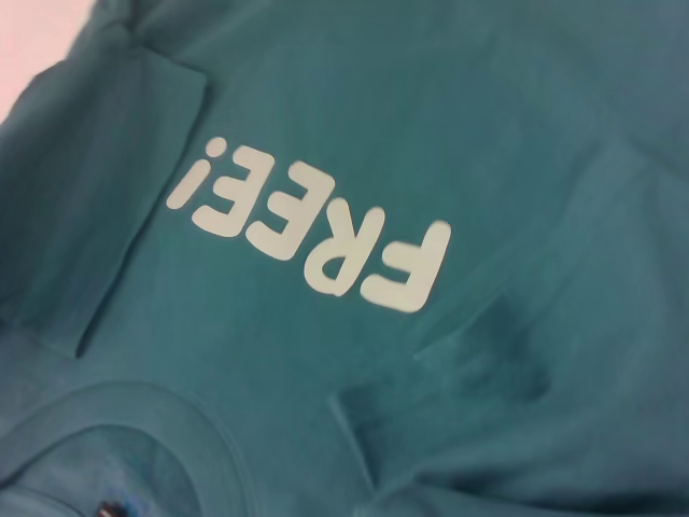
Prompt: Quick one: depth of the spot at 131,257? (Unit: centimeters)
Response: About 38.0 cm.

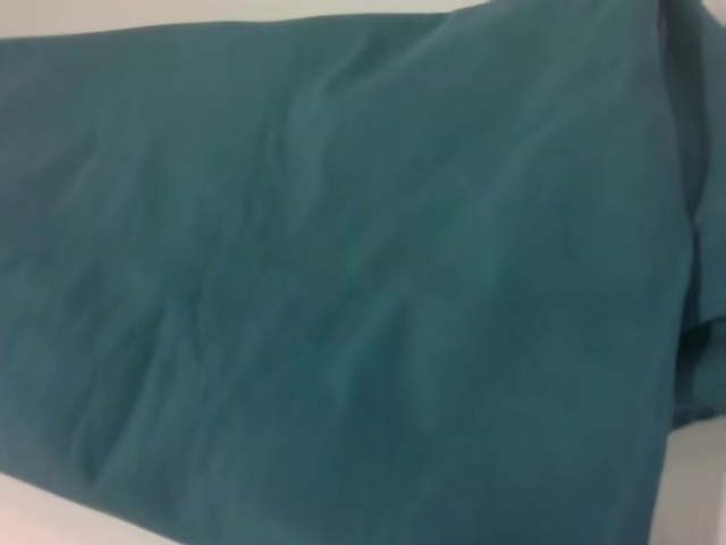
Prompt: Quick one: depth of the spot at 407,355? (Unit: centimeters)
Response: About 23.5 cm.

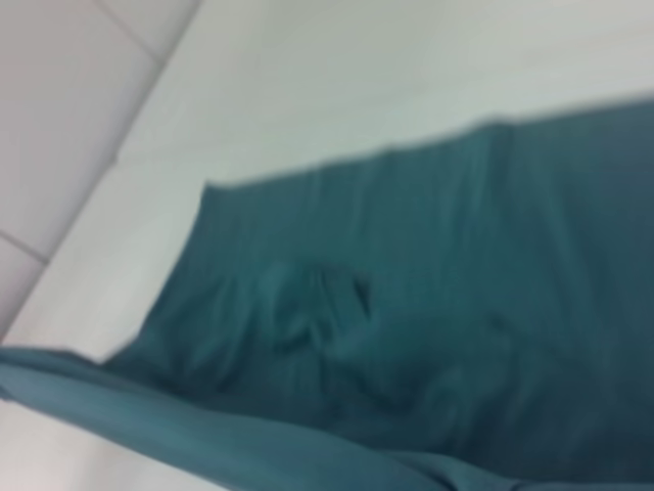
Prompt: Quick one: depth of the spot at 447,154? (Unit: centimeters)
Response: About 50.5 cm.

